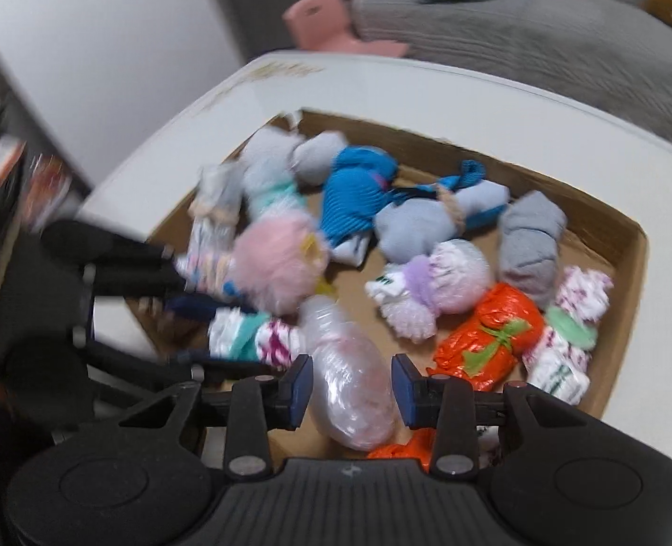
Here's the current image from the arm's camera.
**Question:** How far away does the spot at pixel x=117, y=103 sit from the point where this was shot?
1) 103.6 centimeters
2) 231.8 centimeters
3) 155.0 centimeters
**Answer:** 1

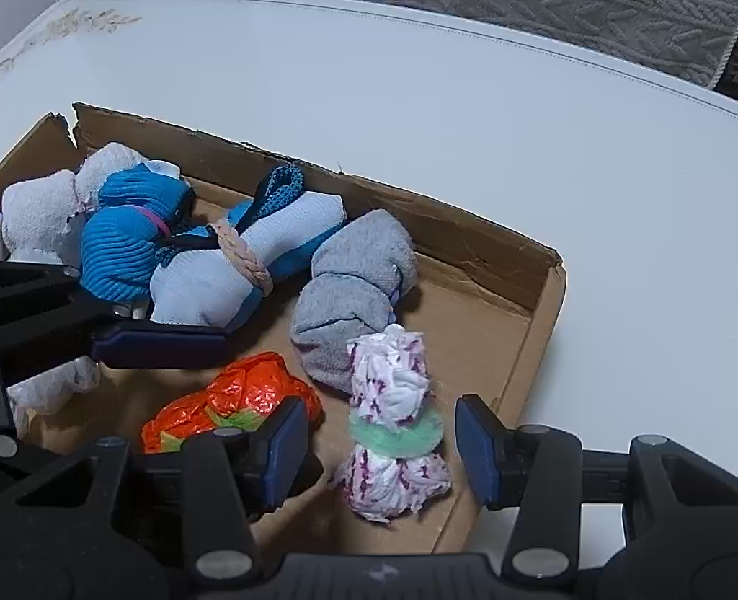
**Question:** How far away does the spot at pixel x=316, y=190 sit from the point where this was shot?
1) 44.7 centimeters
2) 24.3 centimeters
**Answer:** 2

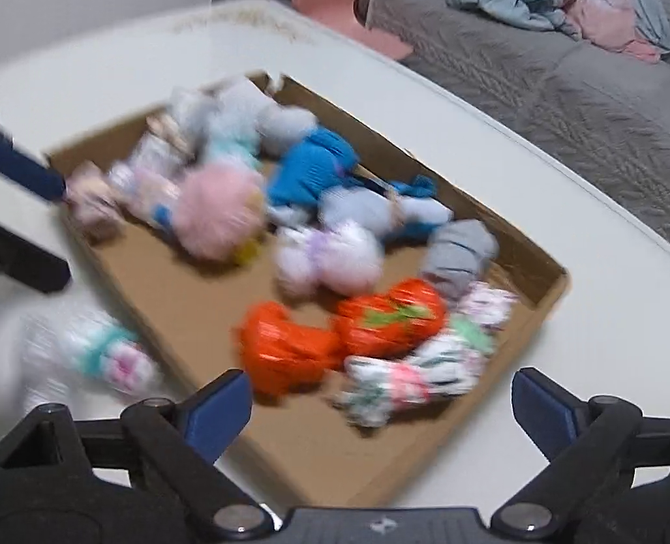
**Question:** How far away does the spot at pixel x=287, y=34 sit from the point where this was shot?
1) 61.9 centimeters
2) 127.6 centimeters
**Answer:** 1

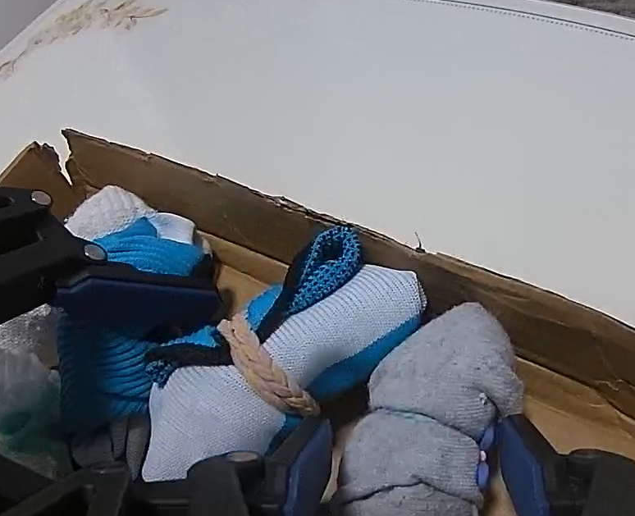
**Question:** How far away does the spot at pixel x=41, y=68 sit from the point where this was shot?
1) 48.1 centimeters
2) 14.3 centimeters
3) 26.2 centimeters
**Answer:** 1

